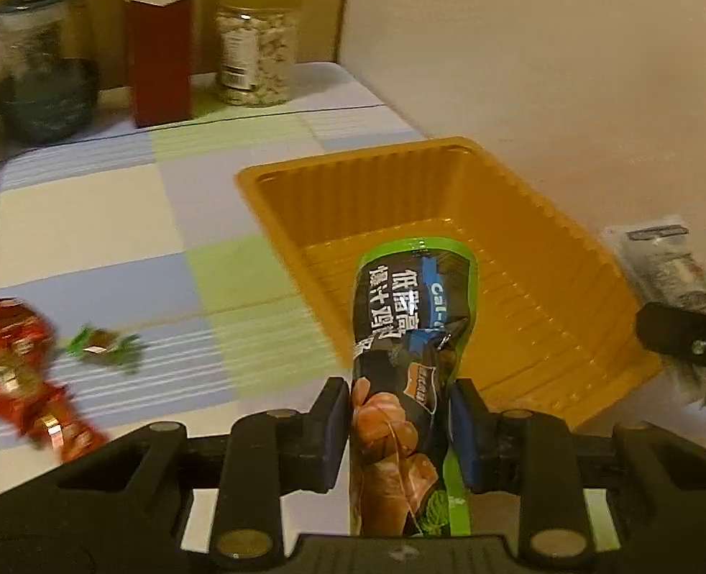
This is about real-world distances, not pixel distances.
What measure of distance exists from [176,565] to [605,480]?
74mm

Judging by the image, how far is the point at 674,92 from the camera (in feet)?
0.999

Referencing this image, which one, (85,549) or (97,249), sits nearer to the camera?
(85,549)

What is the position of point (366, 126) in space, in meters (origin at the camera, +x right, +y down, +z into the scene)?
(0.013, -0.182, 0.591)

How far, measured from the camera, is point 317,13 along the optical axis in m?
0.677

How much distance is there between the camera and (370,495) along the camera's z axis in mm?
129

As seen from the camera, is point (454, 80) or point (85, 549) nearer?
point (85, 549)

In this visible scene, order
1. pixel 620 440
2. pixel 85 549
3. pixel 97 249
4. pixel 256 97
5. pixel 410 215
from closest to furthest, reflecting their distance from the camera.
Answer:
pixel 85 549, pixel 620 440, pixel 97 249, pixel 410 215, pixel 256 97

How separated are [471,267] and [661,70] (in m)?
0.261

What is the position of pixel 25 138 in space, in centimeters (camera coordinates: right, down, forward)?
(-36.0, -15.4, 49.1)

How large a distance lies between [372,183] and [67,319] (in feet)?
0.835

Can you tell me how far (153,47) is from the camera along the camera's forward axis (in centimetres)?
48.6

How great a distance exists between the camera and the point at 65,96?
0.477 m

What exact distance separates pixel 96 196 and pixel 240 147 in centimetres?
15.8

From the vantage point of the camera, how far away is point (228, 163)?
1.653 feet

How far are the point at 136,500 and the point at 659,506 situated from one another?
7.5 cm

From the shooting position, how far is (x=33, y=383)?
27.1 cm

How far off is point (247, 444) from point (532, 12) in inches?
17.40

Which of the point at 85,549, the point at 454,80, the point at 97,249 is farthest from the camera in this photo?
the point at 454,80

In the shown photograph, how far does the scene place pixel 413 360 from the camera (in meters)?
0.151

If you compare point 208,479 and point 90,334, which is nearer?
point 208,479

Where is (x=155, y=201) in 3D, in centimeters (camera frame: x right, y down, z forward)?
(-17.6, -7.4, 45.0)

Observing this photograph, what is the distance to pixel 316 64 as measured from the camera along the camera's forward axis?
28.26 inches
